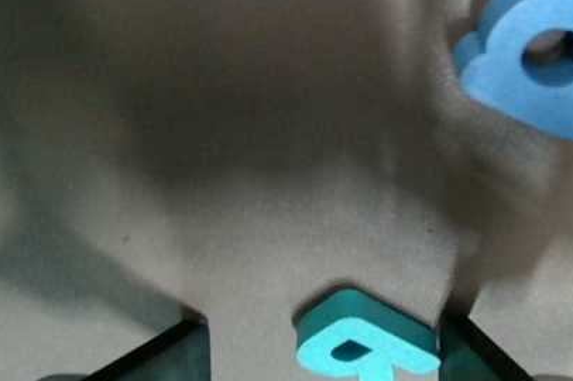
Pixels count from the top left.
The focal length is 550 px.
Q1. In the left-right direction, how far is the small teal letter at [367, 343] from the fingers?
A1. right by 1.2 cm

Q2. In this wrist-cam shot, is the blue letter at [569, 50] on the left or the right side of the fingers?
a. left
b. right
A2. b.

